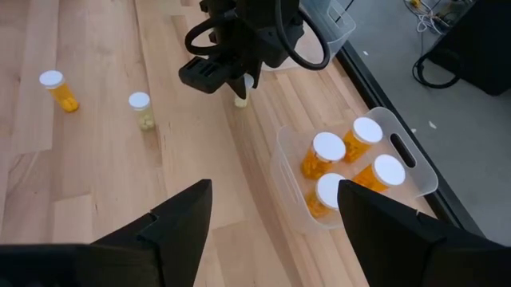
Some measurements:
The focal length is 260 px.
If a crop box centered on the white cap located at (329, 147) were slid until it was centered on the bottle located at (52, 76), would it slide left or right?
Left.
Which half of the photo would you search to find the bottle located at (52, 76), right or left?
Left.
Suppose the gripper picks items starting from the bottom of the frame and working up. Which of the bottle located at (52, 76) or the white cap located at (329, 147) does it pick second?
The bottle.
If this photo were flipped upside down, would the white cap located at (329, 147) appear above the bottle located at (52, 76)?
Yes.
